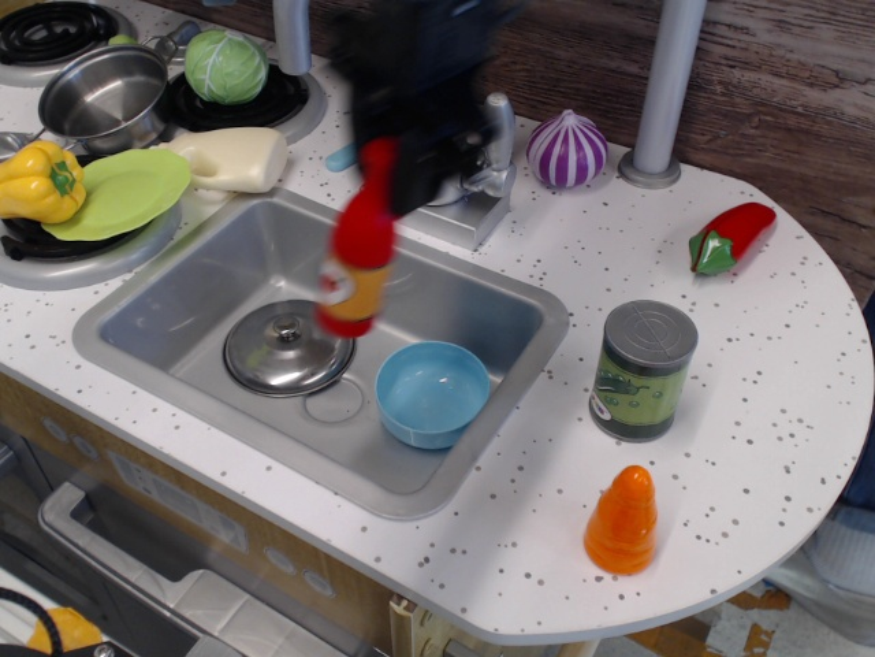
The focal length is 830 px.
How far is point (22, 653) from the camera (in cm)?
25.7
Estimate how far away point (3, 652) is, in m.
0.257
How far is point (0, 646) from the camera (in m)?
0.258
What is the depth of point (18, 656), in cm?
25.6
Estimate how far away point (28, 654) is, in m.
0.256
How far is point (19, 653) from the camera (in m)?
0.257
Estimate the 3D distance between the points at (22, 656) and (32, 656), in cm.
0.3
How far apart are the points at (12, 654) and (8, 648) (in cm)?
0.3
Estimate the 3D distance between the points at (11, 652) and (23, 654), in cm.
0.4
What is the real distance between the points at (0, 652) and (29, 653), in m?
0.009
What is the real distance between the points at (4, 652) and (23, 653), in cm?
0.6
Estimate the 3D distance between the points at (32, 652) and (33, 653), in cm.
0.1
